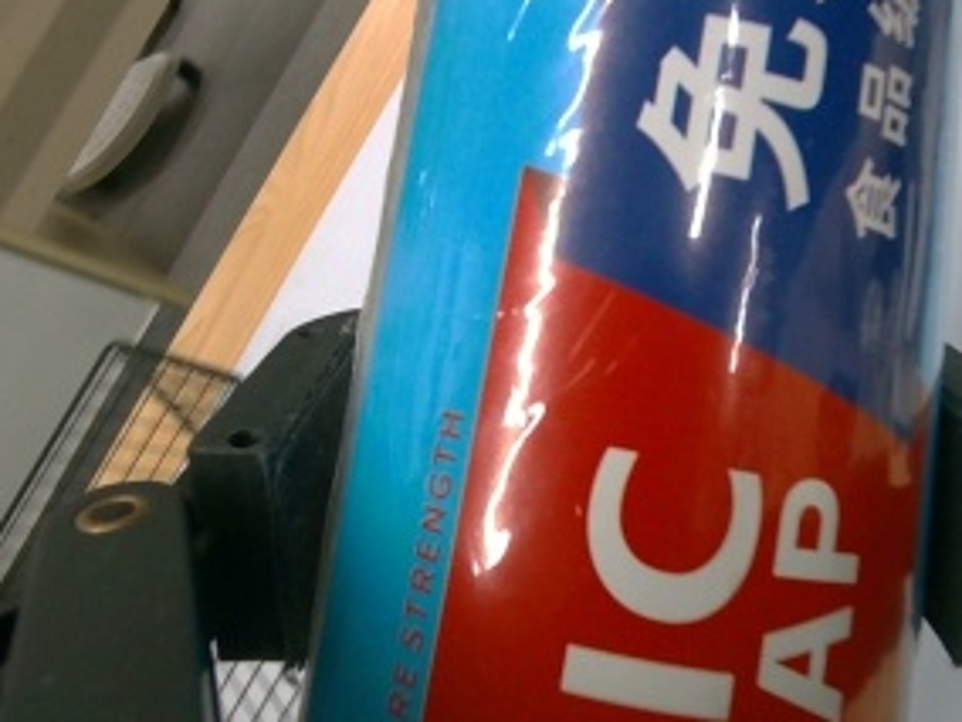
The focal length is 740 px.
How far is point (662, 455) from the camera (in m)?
0.058
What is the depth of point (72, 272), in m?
1.184
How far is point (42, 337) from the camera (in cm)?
118.8
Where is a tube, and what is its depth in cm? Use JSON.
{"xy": [655, 249], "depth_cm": 5.9}
